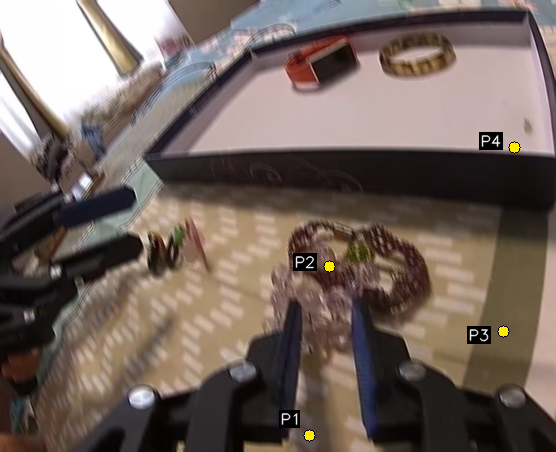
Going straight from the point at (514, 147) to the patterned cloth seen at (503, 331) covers 0.100 m.
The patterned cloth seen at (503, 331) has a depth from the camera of 0.093 m.
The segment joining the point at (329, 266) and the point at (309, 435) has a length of 0.073 m.
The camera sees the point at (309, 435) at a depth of 0.106 m.
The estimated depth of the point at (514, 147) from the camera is 0.135 m.
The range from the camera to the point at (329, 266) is 0.144 m.
